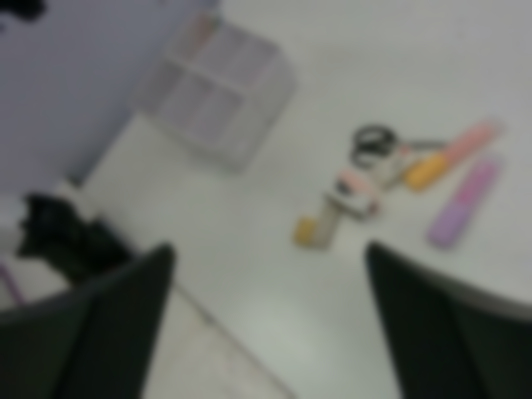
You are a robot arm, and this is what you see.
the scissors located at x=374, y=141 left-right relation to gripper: Right.
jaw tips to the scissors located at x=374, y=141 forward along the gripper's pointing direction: 244 millimeters.
